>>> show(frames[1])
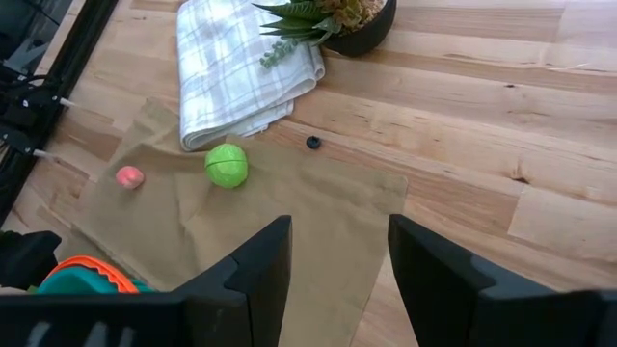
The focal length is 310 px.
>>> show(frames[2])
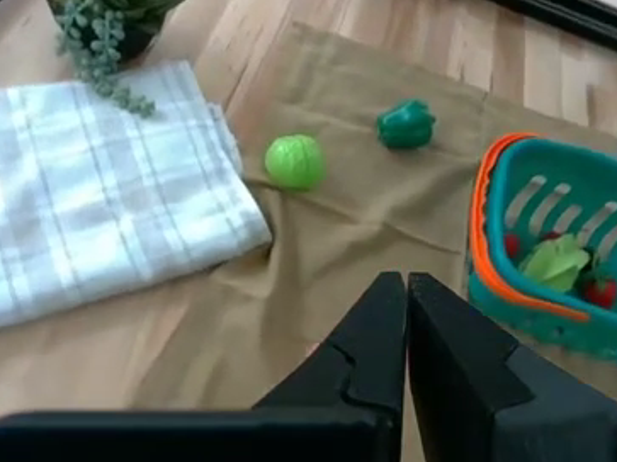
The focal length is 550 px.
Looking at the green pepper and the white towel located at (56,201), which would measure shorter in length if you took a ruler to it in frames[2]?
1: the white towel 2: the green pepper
2
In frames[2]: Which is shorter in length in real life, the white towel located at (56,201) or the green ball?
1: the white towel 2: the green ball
2
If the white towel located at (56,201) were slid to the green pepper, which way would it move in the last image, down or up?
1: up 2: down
1
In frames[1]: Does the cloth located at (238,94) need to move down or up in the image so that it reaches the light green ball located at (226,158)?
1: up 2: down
2
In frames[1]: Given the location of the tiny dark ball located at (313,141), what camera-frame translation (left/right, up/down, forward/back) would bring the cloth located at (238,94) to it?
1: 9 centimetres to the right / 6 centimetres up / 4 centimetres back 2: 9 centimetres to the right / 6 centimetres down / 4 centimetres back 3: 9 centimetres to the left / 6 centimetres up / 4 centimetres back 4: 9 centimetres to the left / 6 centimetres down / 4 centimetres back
2
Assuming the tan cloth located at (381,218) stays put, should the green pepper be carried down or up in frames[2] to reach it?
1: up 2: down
2
